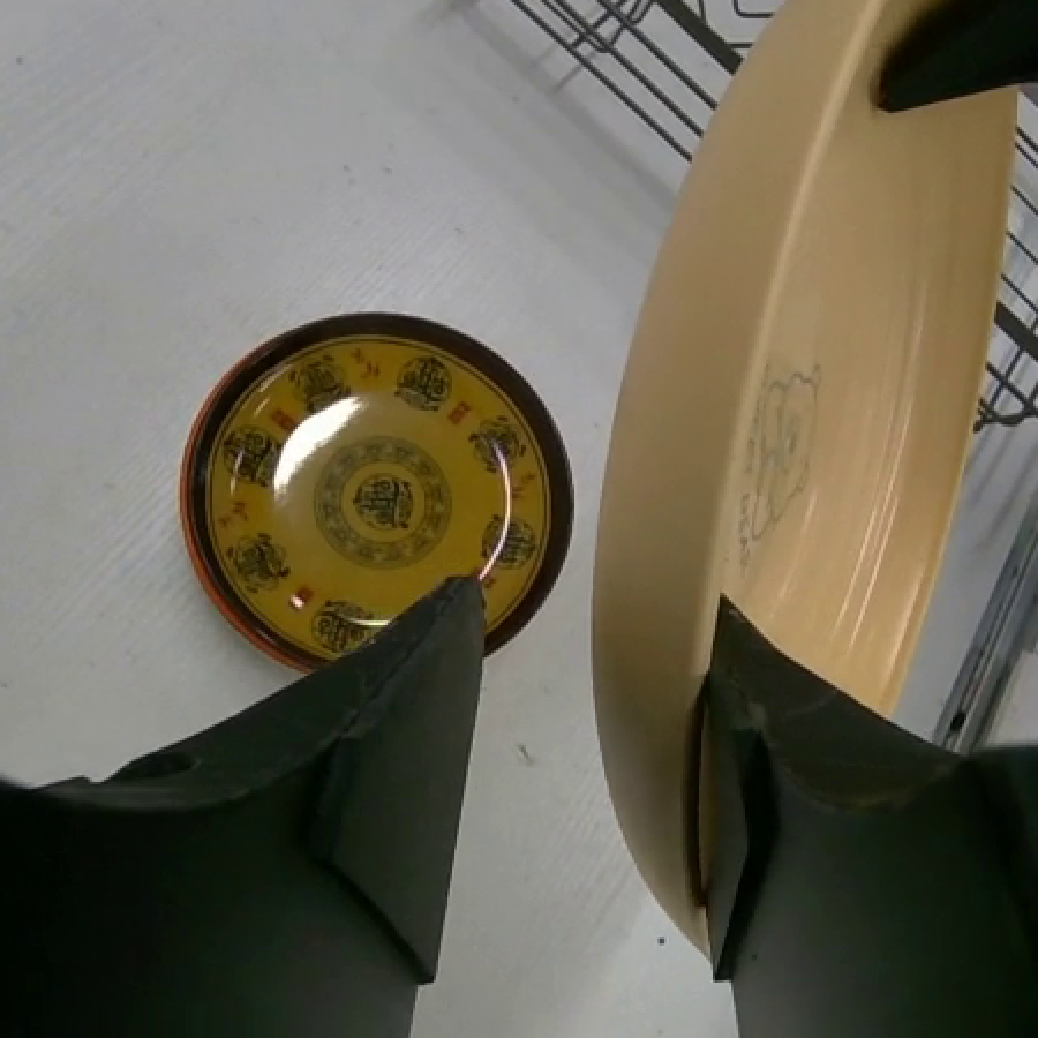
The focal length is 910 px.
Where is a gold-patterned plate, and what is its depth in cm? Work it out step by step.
Location: (372, 460)
Opposite edges: (180, 507), (568, 468)
Size in pixels = sqrt((568 - 180)^2 + (507 - 468)^2) = 390 px
Actual size: about 15.2 cm
Depth = focal length * actual size / size in pixels = 910 * 15.2 / 390 = 35.5 cm
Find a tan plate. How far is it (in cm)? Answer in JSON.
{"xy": [808, 367], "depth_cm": 20.2}
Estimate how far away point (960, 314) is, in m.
0.25
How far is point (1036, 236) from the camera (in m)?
0.59
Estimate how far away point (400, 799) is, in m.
0.09
